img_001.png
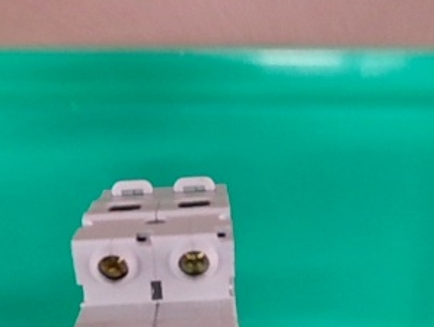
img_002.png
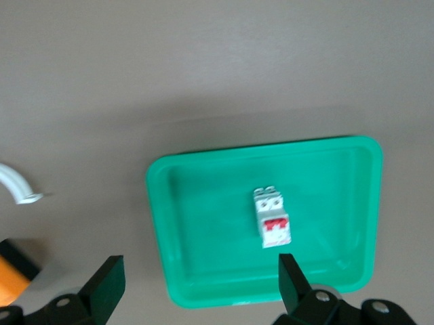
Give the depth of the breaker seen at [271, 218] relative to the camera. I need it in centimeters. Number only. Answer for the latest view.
34.8
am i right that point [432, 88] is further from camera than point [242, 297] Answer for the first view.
No
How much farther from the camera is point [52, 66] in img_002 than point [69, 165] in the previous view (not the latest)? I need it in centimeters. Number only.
11.2
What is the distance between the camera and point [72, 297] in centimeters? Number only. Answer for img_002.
10.6
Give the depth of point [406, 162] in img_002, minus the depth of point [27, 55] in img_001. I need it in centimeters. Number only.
19.9
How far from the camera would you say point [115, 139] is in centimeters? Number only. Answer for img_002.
37.7
